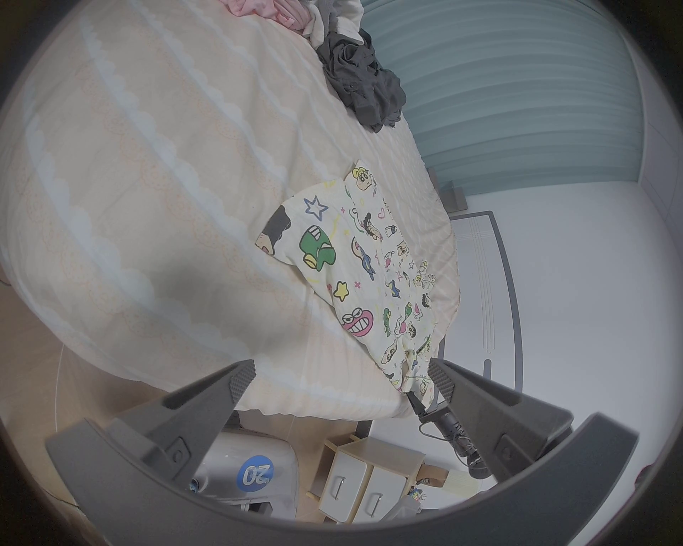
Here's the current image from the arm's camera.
(1) How far is point <216, 169> from me, looking through this camera? I need it in centimeters.
Solution: 11.8 cm
(2) How far is point <494, 156> from me, looking through this camera? I need it in centimeters.
Solution: 109.4 cm
(3) How far is point <377, 234> from me, looking through this camera? I need it in centimeters.
Solution: 32.5 cm
(4) How far is point <411, 191> from me, looking through this camera? I need it in centimeters.
Solution: 64.5 cm
(5) How far is point <273, 287> from me, looking through this camera? I need it in centimeters.
Solution: 15.7 cm
